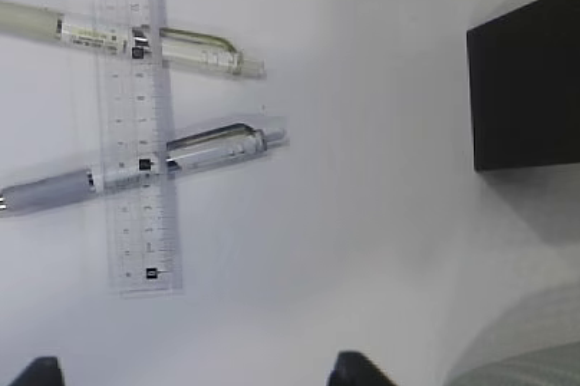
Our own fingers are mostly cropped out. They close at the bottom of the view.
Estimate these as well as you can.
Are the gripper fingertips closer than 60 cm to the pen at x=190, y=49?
yes
